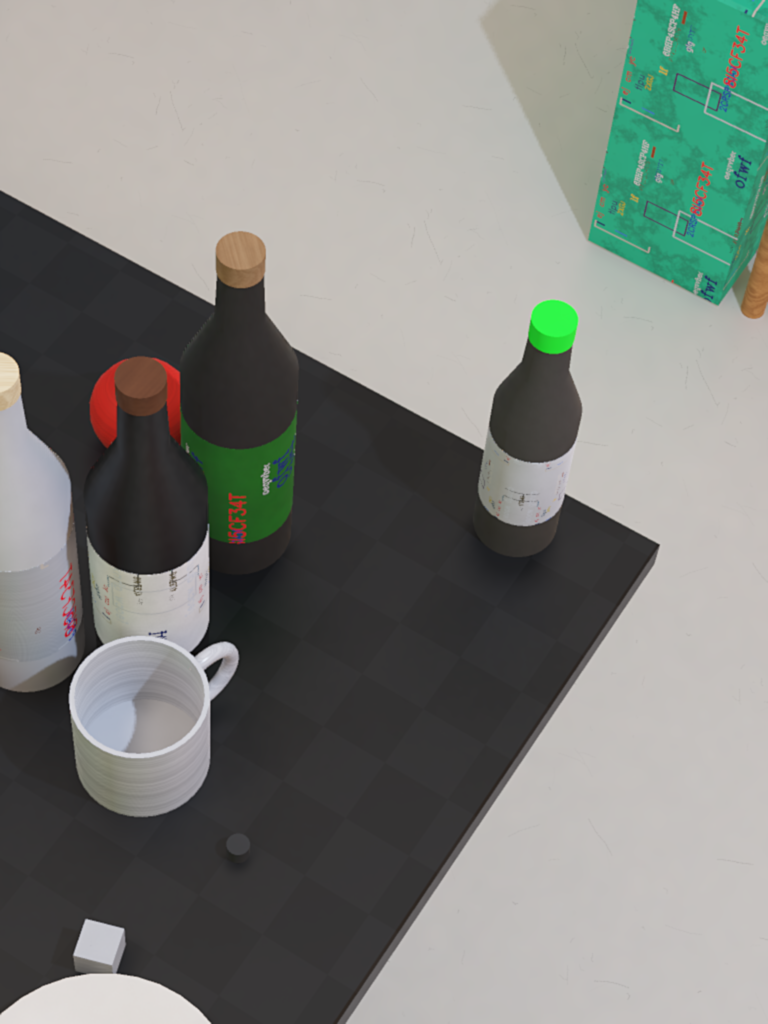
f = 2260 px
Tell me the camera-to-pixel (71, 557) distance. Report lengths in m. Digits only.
1.4

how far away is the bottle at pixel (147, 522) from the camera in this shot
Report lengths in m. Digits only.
1.4

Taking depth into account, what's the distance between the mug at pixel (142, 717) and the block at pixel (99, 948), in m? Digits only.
0.2

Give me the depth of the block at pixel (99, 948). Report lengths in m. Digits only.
1.4

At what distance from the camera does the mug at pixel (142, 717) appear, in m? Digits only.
1.5

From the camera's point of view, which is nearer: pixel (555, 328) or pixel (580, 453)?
pixel (555, 328)

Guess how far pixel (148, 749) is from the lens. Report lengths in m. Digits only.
1.5

